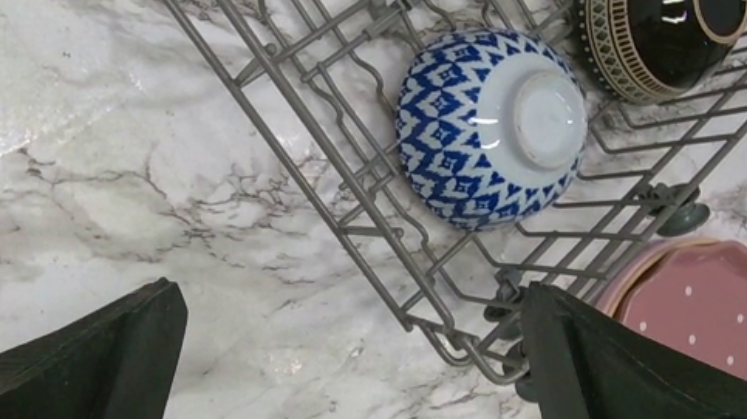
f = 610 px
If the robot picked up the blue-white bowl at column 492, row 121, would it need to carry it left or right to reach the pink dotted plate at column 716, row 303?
Right.

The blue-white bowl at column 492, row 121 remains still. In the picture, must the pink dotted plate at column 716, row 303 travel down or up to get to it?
Up.

